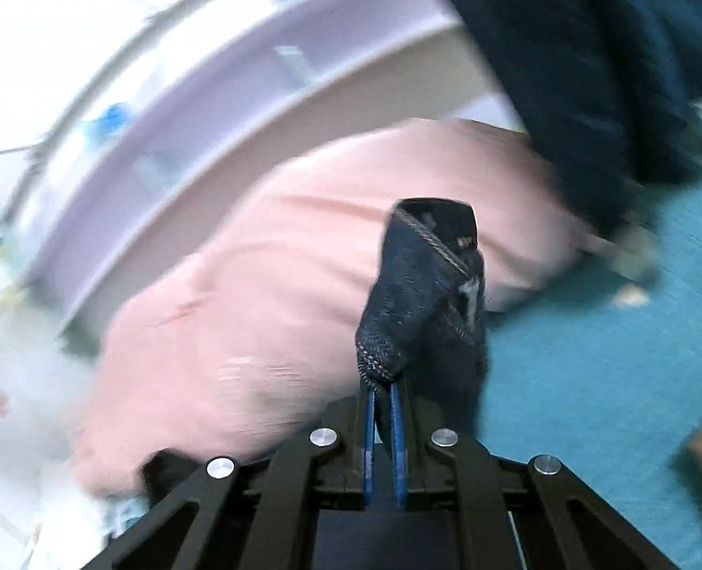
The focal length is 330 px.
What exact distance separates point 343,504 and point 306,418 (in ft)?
1.111

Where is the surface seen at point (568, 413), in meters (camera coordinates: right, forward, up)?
(0.190, 0.228, -0.114)

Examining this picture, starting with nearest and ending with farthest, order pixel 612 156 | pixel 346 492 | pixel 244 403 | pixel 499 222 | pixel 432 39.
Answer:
pixel 346 492
pixel 612 156
pixel 499 222
pixel 244 403
pixel 432 39

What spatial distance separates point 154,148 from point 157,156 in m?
0.027

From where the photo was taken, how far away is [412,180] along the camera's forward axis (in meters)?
0.327

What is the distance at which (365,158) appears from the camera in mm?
381

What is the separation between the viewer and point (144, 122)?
693mm

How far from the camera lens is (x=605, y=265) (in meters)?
0.311

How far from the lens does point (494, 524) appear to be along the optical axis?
0.143 feet

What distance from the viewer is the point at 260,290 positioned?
1.143 ft

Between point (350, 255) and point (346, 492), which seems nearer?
point (346, 492)

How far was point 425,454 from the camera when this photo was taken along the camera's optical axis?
7.1 centimetres

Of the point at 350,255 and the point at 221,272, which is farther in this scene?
the point at 221,272

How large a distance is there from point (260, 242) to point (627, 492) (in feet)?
1.428

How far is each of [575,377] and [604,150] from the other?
0.207 metres

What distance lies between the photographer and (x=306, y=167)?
1.513 feet

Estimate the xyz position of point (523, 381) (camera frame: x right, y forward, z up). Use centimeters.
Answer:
(17.0, 28.5, -9.6)

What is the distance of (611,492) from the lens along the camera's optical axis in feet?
0.492

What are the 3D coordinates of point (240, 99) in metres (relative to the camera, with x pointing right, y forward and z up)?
(-0.307, 0.754, 0.500)

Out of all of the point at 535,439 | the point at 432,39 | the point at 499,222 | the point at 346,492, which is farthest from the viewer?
the point at 432,39

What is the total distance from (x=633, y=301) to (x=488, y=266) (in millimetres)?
173

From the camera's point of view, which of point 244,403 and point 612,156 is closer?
point 612,156

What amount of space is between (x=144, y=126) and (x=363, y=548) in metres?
1.017
